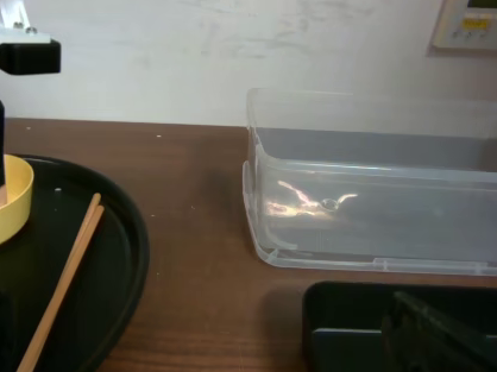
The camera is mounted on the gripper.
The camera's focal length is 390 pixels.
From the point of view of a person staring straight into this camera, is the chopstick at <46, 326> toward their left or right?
Right
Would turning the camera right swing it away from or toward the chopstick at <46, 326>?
Away from
